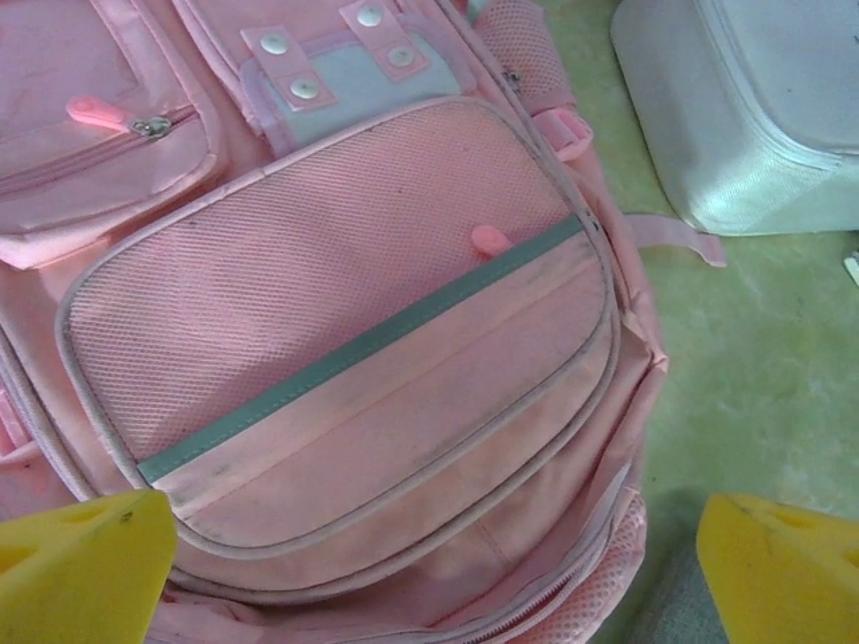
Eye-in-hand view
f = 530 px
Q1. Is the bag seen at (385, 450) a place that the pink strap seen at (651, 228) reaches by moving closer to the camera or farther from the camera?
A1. Closer

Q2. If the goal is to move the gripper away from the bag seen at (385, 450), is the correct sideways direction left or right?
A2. Right

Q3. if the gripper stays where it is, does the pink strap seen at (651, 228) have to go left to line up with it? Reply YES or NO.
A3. YES

